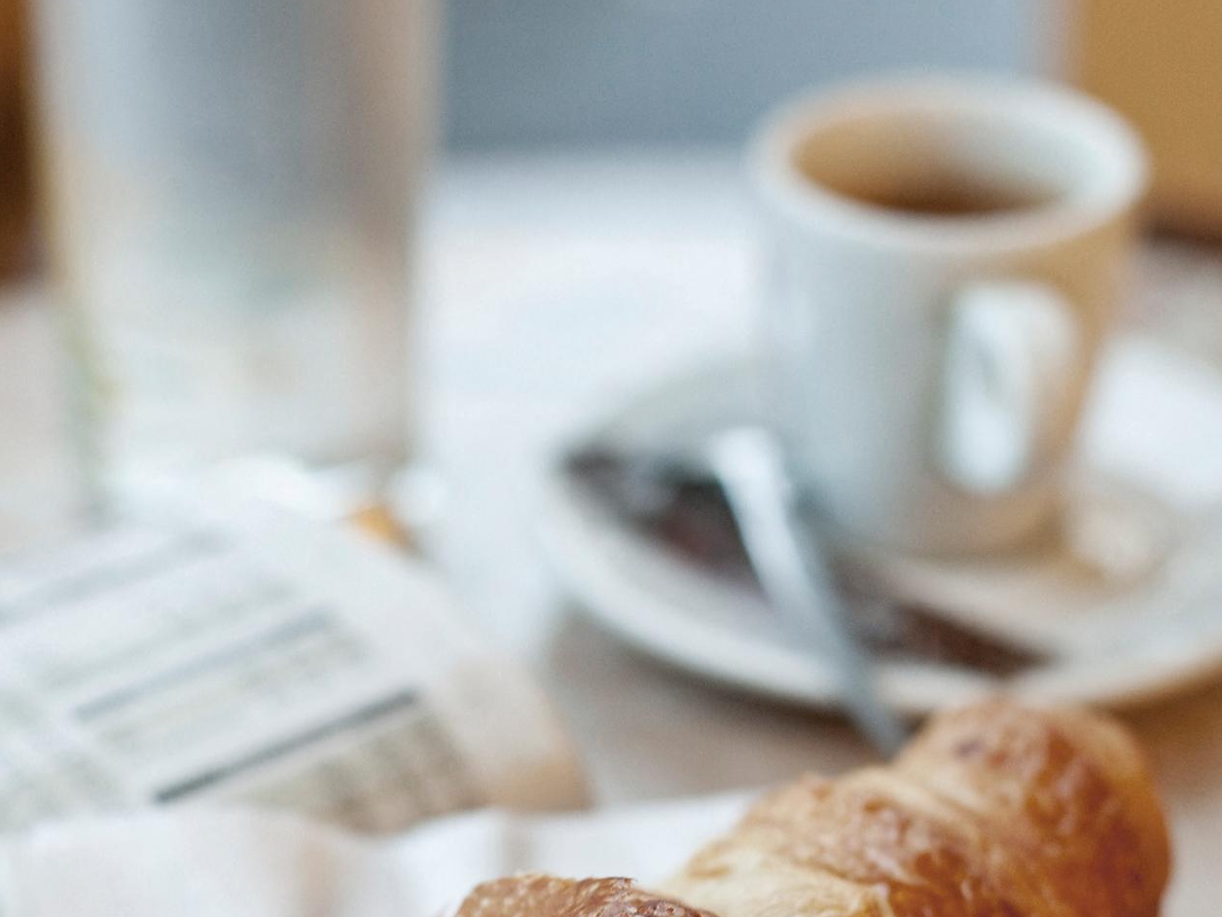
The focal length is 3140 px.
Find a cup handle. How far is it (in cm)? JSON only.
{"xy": [1007, 384], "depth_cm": 45.4}
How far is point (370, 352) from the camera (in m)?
0.489
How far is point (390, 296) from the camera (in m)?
0.485
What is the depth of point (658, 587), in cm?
47.2
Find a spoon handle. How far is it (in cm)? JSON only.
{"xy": [798, 573], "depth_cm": 47.2}
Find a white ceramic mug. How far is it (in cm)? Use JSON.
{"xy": [940, 297], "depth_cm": 45.8}
